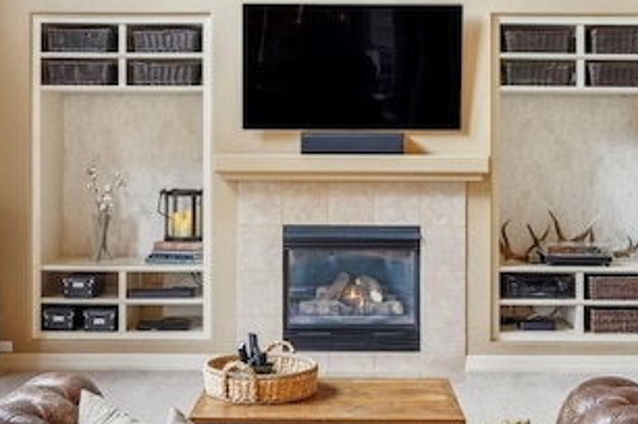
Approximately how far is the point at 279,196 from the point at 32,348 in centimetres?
201

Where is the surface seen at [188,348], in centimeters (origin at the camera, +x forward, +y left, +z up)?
(608, 90, -94)

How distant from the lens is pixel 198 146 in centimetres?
643

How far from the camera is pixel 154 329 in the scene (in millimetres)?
6163

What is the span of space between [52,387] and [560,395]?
338 centimetres

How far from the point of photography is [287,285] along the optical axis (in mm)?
5979

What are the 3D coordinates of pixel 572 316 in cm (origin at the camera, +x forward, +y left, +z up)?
(623, -183, -75)

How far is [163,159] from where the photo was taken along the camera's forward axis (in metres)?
6.44

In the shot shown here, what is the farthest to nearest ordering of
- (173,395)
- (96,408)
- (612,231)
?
(612,231), (173,395), (96,408)

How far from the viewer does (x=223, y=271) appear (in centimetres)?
600

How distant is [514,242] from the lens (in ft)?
21.0

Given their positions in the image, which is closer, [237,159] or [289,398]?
[289,398]

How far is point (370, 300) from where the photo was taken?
19.8ft

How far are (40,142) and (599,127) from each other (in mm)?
4026

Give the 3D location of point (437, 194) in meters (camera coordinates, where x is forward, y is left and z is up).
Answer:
(5.88, -0.81, 0.12)

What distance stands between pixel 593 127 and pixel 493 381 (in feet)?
6.74

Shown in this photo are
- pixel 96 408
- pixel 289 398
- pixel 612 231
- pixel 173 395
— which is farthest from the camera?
pixel 612 231

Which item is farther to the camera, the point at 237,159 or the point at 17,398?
the point at 237,159

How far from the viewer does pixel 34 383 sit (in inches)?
122

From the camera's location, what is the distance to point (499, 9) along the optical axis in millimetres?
5823

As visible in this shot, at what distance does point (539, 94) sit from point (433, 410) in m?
3.34

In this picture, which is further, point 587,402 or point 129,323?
point 129,323

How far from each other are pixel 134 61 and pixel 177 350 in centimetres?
202
